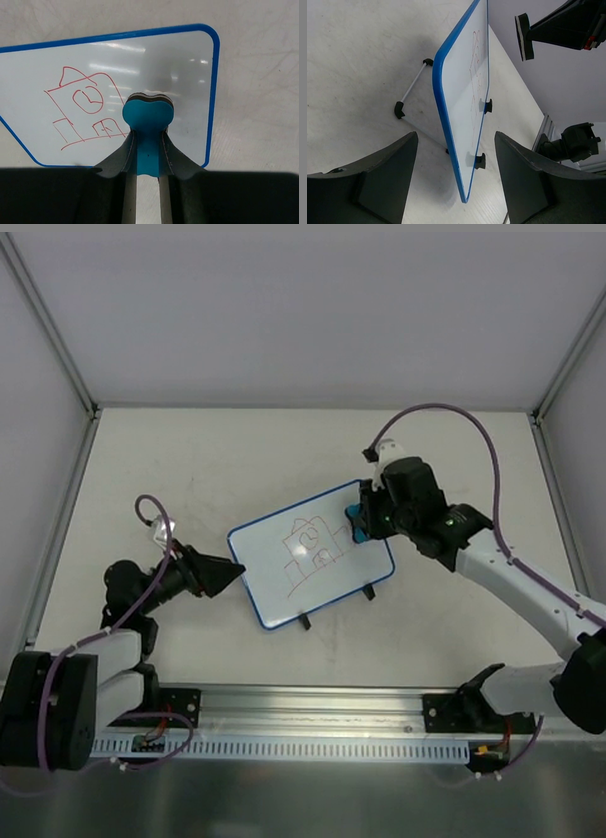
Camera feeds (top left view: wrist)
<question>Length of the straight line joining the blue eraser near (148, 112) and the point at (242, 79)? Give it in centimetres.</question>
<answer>My estimate is 23 cm.</answer>
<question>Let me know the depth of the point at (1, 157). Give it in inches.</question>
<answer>Roughly 15 in from the viewpoint.</answer>
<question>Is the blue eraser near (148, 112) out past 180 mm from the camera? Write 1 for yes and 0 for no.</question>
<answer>0</answer>
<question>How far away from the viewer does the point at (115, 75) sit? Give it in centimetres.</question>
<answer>I'd say 20 cm.</answer>
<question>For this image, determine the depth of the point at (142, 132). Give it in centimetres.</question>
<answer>It's 14 cm away.</answer>
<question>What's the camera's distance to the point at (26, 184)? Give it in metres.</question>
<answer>Roughly 0.03 m from the viewpoint.</answer>
